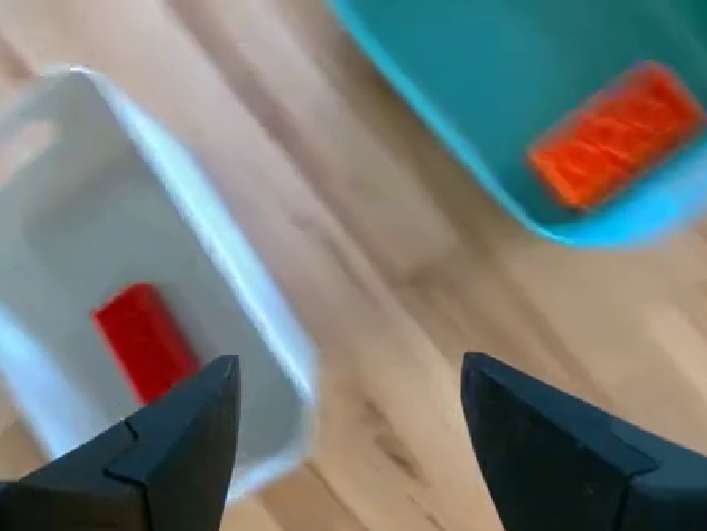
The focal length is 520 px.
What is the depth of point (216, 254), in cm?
20.8
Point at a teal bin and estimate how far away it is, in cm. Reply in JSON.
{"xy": [496, 64], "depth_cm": 25.8}
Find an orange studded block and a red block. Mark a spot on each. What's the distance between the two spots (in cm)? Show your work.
Orange studded block: at (641, 119), depth ≈ 24.3 cm
Red block: at (156, 357), depth ≈ 28.3 cm
Gap across the image ≈ 26.9 cm
Depth gap = 28.3 - 24.3 = 4.0 cm
Distance = √(gap across the image² + depth gap²) = √(26.9² + 4.0²) = 27.2 cm
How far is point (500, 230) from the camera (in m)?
0.264
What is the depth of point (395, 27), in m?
0.267
